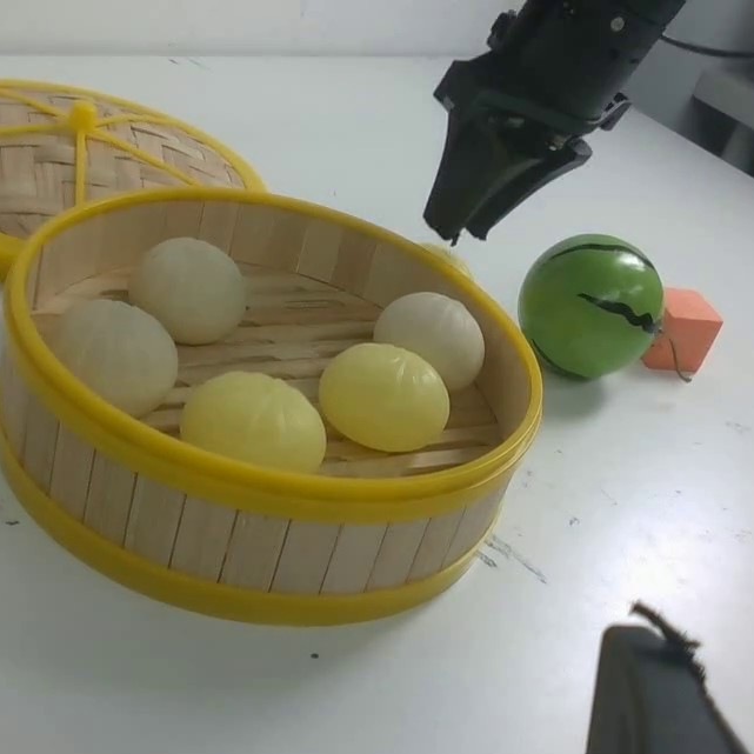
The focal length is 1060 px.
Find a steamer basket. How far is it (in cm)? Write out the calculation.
Position in the image: (248, 542)
Opposite edges: (6, 345), (513, 472)
Size in the image = √((513 - 6)² + (472 - 345)²) = 523 px
Physical size ≈ 19.1 cm
Depth = focal length · physical size / size in the image = 1060 · 19.1 / 523 = 38.7 cm
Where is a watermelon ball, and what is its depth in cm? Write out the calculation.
Position in the image: (593, 289)
Opposite edges: (554, 247), (631, 363)
Size in the image = √((631 - 554)² + (363 - 247)²) = 139 px
Physical size ≈ 7.3 cm
Depth = focal length · physical size / size in the image = 1060 · 7.3 / 139 = 55.7 cm
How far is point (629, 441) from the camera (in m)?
0.553
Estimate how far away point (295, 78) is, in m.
0.872
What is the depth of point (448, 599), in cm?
42.1
